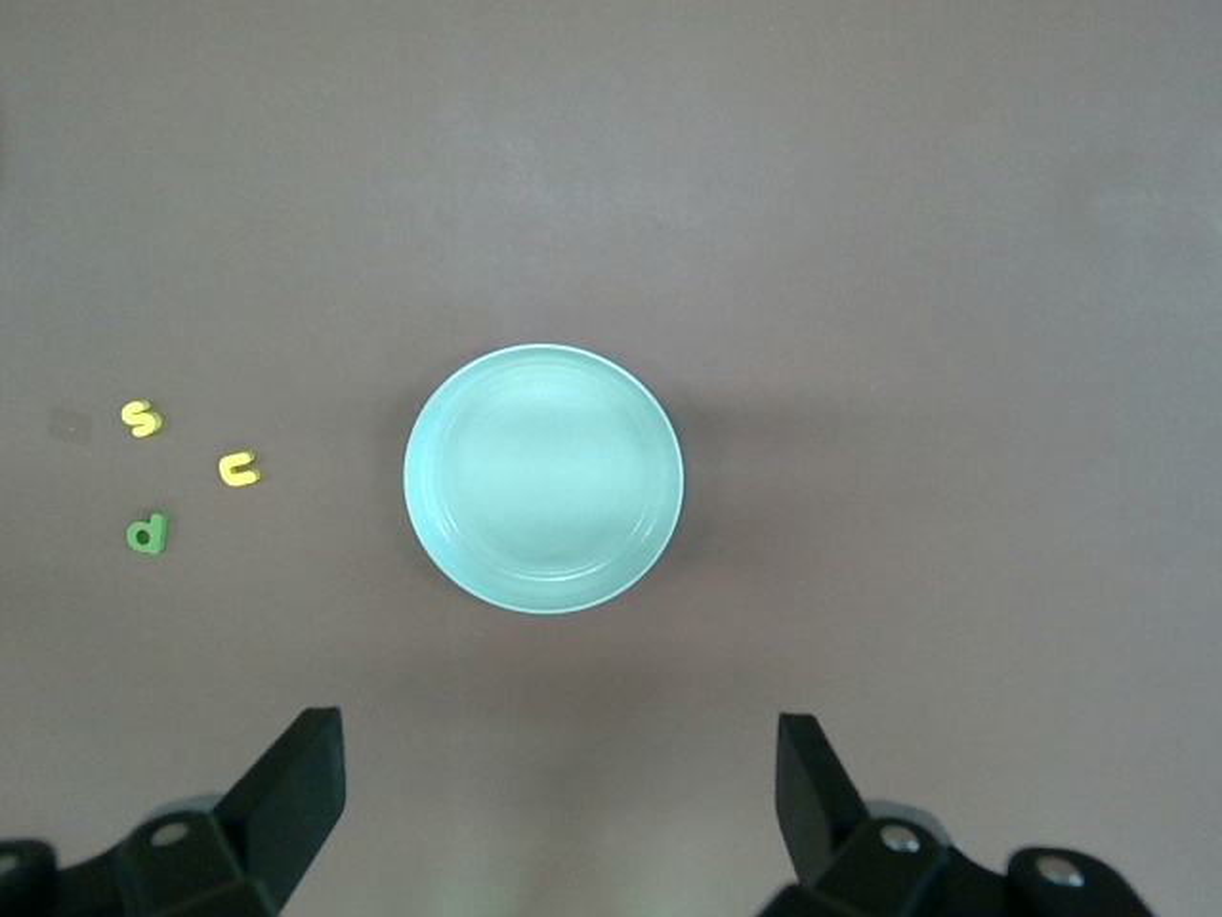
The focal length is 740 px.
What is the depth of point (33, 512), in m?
0.545
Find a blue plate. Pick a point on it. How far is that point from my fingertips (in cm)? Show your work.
Where the fingertips would meet: at (567, 730), depth ≈ 16.4 cm
Blue plate: at (545, 463), depth ≈ 54.5 cm
Ahead = object depth − fingertip depth = 54.5 − 16.4 = 38.1 cm
Right of the fingertips ≈ -4.1 cm
Down from the fingertips ≈ -5.8 cm
Straight-line distance = √(ahead² + right² + down²) = √(38.1² + (-4.1)² + (-5.8)²) = 38.8 cm
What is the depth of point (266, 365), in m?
0.526
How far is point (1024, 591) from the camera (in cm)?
58.5
